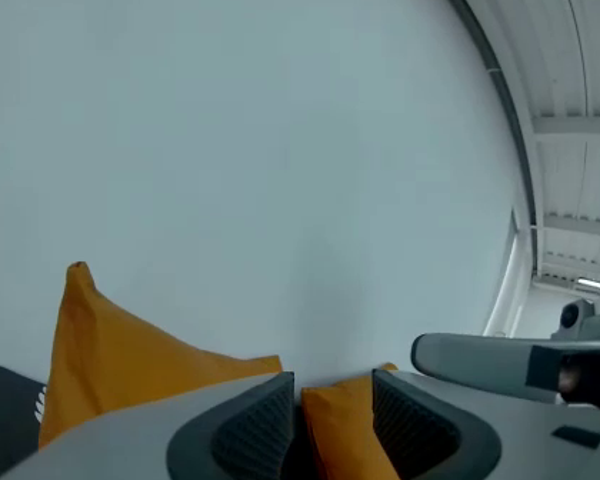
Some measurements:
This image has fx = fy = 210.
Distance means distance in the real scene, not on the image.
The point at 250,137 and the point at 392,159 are 408 mm apart.
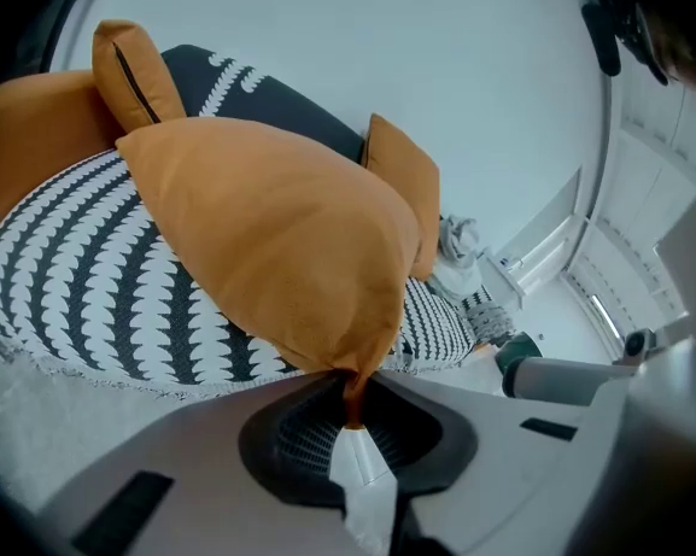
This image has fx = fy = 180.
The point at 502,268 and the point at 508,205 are 514 mm apart.
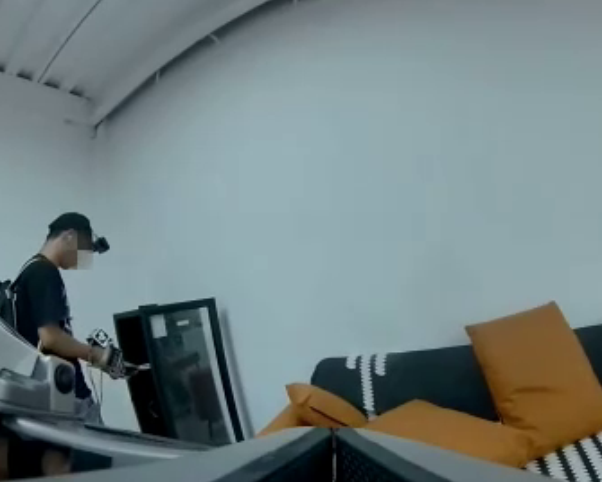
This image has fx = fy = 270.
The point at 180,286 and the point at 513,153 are 1904 mm apart.
